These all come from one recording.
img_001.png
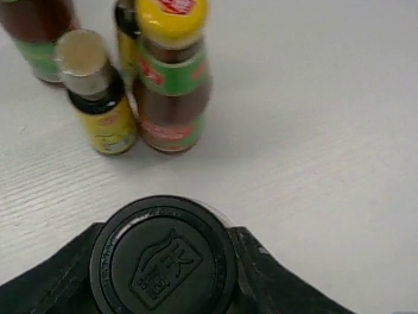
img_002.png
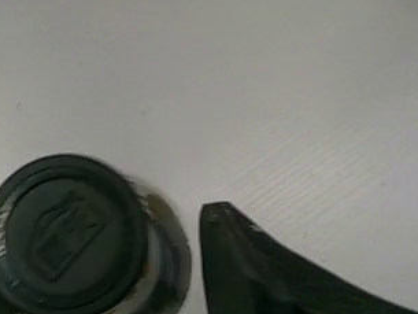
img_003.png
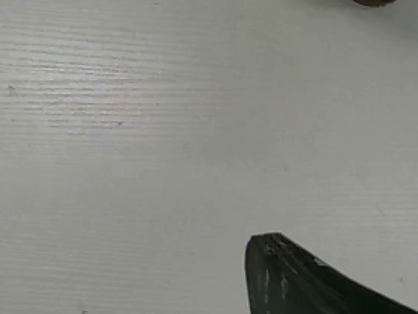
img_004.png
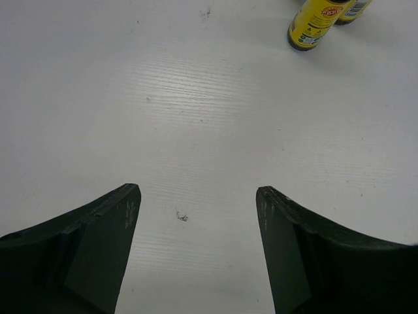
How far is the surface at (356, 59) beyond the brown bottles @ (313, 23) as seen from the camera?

5.8 cm

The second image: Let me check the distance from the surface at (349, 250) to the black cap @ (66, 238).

28.2 cm

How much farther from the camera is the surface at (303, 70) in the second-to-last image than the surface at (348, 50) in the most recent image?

7.6 cm

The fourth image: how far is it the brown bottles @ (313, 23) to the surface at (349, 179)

19.4 cm

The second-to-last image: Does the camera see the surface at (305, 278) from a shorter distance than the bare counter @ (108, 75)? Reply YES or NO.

YES

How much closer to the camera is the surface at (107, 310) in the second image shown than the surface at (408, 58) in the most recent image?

23.4 cm

